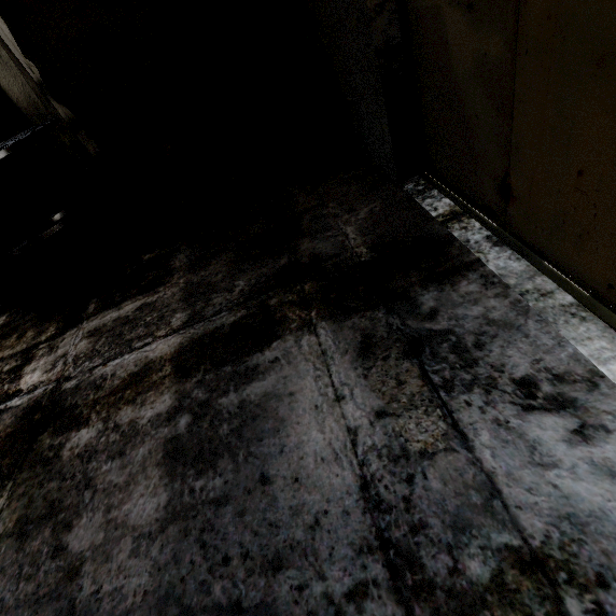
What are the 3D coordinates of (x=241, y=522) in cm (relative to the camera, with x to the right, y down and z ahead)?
(-38, 123, 197)

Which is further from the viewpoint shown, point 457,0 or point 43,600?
point 457,0

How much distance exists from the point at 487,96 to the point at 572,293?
1417 mm

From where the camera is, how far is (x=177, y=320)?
11.6ft

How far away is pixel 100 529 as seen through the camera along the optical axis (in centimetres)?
222

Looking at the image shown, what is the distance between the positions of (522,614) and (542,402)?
37.4 inches

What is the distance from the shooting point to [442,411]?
202cm

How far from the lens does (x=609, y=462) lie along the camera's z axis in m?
1.62

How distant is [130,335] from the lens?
3.62 m

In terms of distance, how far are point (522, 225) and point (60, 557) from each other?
3855 mm

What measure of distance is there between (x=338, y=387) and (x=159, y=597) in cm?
152

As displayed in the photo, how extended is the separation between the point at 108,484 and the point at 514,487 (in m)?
2.56

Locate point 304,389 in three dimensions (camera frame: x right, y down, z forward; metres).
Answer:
(-0.03, 0.57, 2.44)

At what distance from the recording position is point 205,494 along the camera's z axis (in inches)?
84.7

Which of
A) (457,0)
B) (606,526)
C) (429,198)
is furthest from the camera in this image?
(429,198)

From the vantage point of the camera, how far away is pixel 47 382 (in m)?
3.54

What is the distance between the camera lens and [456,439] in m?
1.90

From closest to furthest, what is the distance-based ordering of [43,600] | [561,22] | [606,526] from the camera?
[606,526] < [561,22] < [43,600]

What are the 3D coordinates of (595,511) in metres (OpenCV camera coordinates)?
(1.24, 0.88, 1.53)

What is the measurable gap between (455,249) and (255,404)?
203 centimetres

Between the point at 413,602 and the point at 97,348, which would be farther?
the point at 97,348

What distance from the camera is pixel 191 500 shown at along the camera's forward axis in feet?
7.08

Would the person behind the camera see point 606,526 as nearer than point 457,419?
Yes
